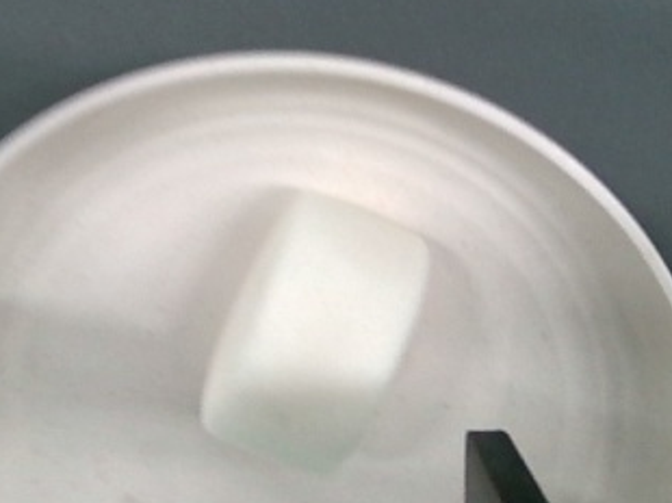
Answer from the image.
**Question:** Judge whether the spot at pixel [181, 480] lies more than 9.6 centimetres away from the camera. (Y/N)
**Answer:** Y

